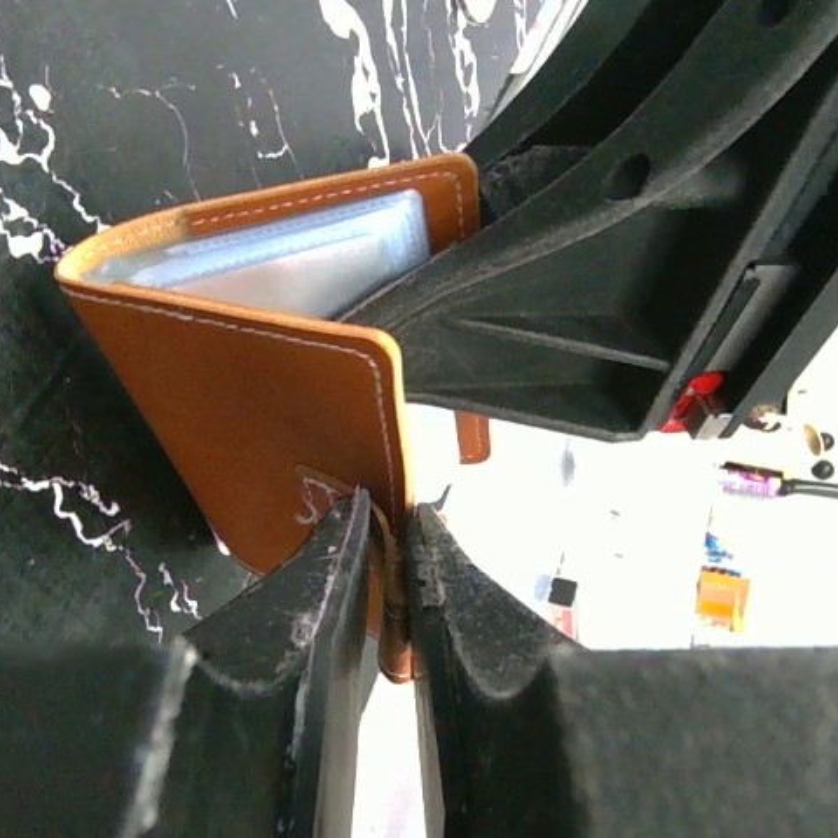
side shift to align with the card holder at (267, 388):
left 2.1 cm
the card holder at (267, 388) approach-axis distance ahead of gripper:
1.1 cm
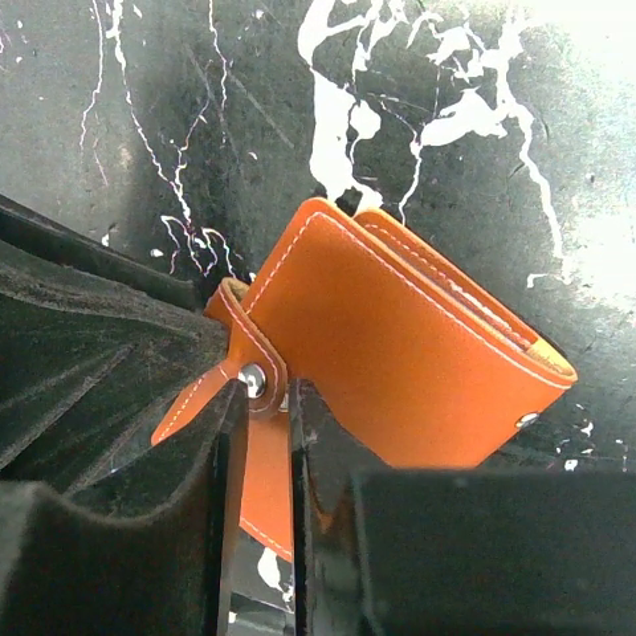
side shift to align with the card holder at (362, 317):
right 2.5 cm
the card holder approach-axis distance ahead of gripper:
1.2 cm
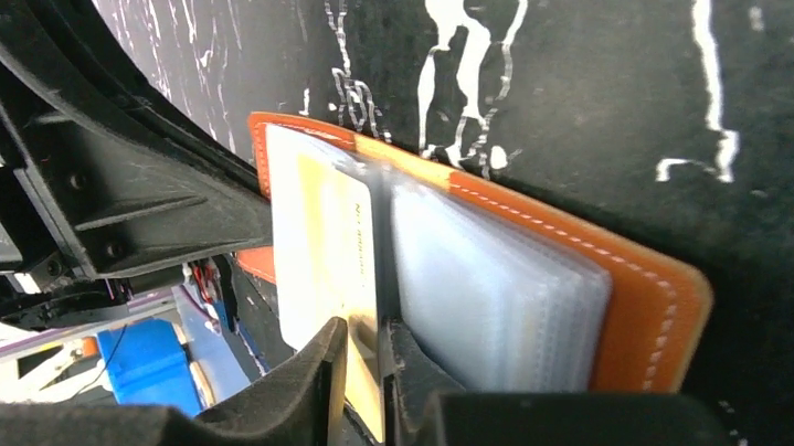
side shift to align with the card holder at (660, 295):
right 4.9 cm
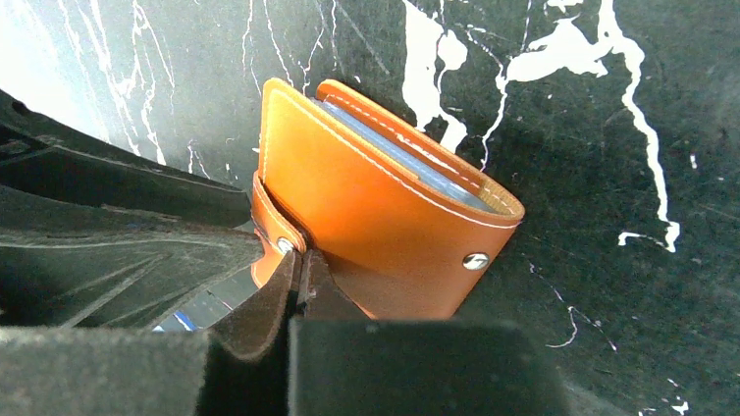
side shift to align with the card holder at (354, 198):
right 1.6 cm
